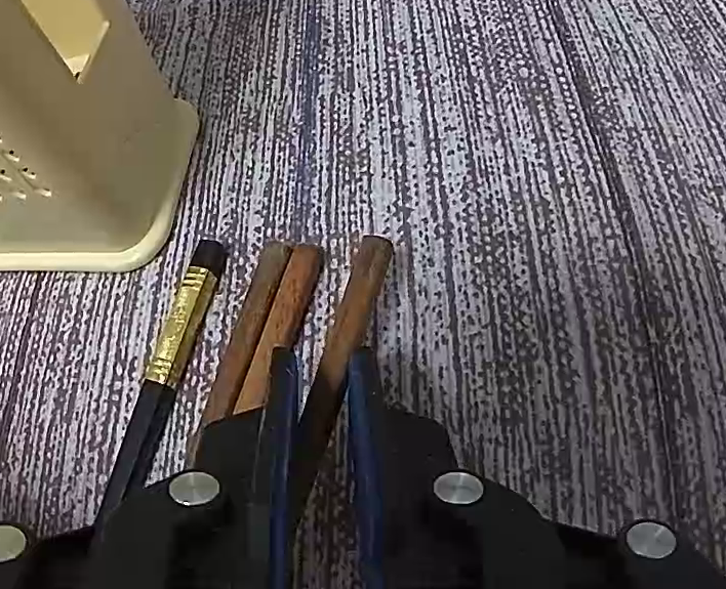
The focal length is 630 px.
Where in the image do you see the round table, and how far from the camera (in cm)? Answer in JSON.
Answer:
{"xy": [679, 114], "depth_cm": 15.8}

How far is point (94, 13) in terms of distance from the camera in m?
0.137

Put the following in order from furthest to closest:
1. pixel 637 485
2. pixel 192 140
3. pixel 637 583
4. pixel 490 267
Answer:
1. pixel 192 140
2. pixel 490 267
3. pixel 637 485
4. pixel 637 583

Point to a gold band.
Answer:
(180, 332)

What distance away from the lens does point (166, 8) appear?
0.752ft

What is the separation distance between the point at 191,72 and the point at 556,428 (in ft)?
0.543

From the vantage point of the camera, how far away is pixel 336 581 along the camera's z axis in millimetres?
124

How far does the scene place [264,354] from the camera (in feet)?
0.482

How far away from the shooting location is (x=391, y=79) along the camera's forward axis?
0.184m

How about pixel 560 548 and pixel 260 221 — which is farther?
pixel 260 221

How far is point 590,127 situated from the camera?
0.162 m

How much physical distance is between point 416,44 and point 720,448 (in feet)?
0.481

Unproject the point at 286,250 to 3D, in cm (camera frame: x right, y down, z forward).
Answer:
(-1.9, -1.1, 15.9)

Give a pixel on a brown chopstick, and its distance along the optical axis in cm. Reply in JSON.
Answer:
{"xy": [357, 290], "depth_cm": 14.8}

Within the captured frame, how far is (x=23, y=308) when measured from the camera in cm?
17.3

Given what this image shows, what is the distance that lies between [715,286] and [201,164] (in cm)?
14.8

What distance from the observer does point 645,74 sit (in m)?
0.166

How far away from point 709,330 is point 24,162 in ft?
0.536

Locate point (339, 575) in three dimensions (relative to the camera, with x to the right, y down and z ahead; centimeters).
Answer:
(-0.4, 6.0, 12.5)

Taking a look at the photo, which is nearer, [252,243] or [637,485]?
[637,485]
